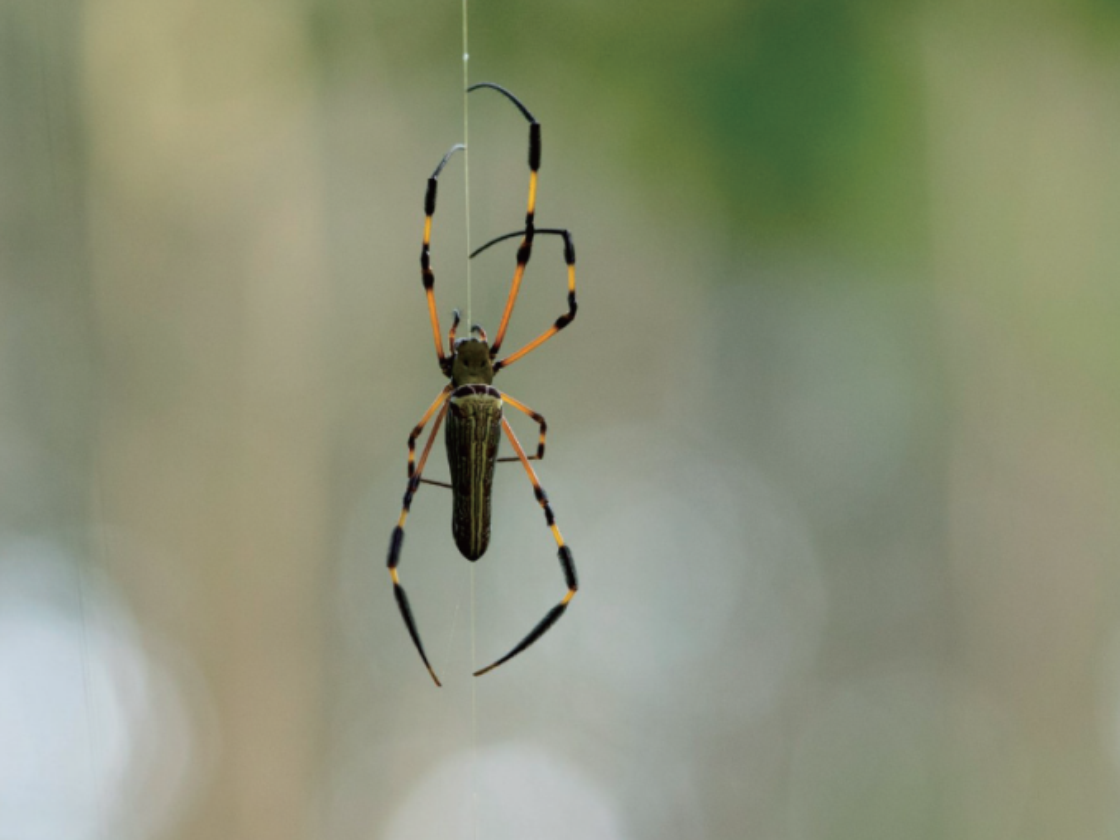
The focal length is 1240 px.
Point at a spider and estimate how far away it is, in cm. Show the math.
Location: (481, 410)
Endpoints: (436, 683), (511, 93)
Apparent span = sqrt((511 - 436)^2 + (683 - 93)^2) = 595 px
True span: about 10.2 cm
Distance from the camera = focal length * true span / apparent span = 1240 * 10.2 / 595 = 21.3 cm
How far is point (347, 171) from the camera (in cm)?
28.4
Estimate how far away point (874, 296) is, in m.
0.296
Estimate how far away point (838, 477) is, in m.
0.298
